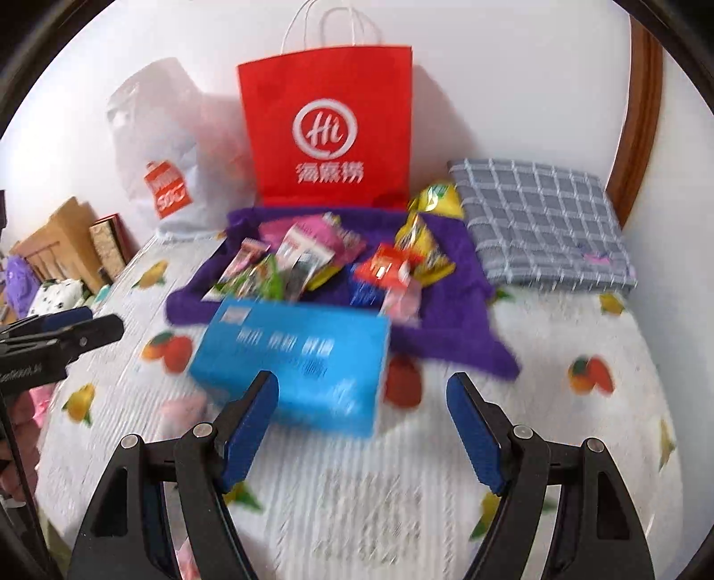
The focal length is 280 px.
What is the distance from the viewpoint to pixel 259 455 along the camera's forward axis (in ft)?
0.634

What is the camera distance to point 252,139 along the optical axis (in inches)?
12.50

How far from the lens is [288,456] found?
0.638 feet

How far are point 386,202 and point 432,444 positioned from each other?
317 mm

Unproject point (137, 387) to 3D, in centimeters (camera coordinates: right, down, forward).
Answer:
(-25.6, 9.5, 22.5)

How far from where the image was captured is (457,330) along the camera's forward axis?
23.4 cm

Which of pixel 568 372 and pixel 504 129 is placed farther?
pixel 504 129

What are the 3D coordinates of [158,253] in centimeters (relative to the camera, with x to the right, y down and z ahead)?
(-37.4, -9.3, 39.7)

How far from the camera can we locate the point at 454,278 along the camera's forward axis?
32.3 centimetres

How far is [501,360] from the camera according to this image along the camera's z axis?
0.230 m

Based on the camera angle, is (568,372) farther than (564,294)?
No

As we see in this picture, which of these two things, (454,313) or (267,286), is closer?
(267,286)

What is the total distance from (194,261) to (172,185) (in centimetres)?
13.4

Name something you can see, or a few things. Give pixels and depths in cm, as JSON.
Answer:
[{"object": "blue box", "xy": [295, 357], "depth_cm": 19.1}]

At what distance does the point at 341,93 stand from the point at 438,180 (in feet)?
0.783

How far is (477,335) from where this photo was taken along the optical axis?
0.227 metres

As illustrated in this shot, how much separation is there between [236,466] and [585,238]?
20.34 inches

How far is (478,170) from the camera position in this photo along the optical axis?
0.375 meters
